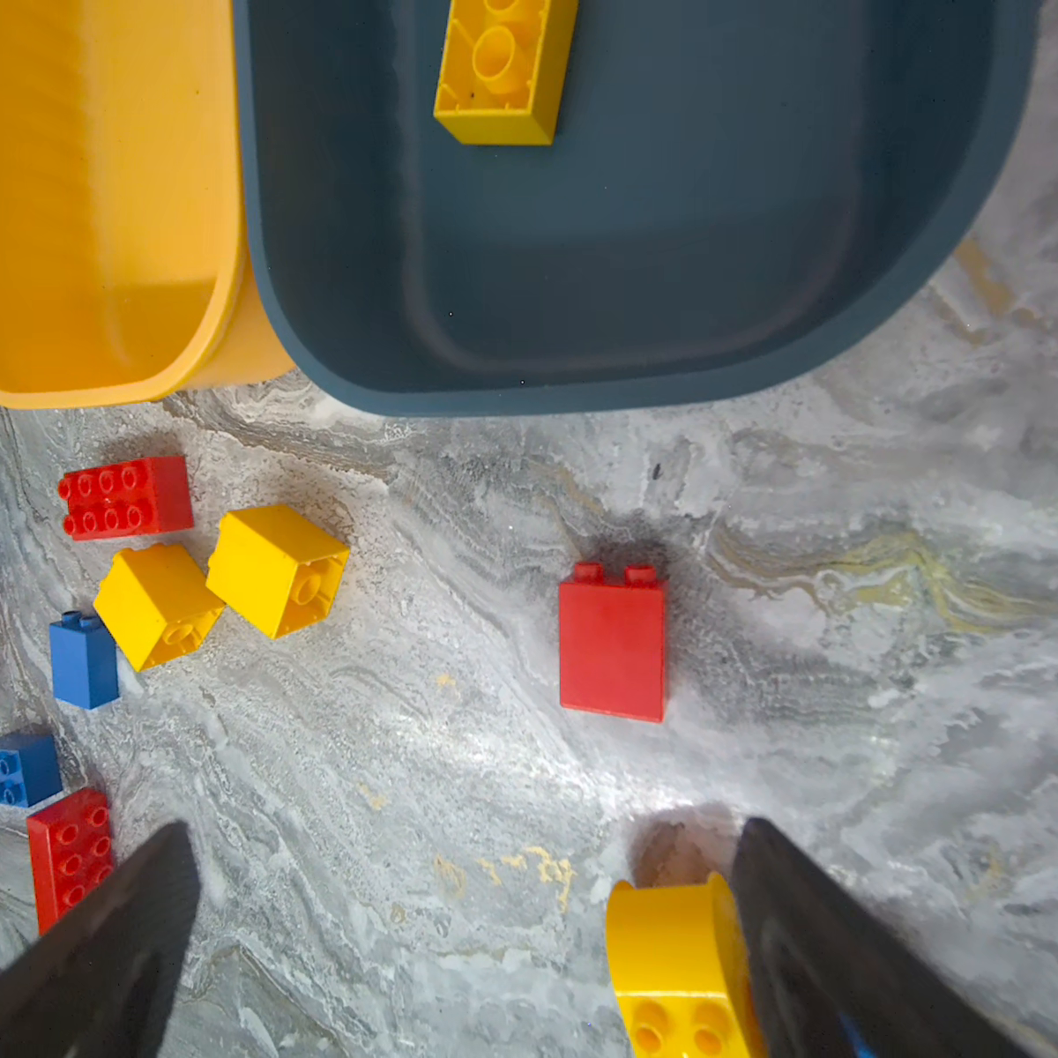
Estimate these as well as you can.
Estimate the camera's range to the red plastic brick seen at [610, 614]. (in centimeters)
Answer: Maybe 18.1 centimeters.
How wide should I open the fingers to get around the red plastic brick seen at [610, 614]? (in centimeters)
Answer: Something like 3.1 centimeters.
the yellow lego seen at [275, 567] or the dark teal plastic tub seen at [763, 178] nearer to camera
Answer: The dark teal plastic tub is closest.
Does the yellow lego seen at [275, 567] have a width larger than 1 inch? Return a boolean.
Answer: True
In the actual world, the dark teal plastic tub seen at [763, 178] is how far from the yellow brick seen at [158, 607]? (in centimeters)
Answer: Approximately 25.9 centimeters.
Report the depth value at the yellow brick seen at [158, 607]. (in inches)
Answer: It's 9.9 inches away.
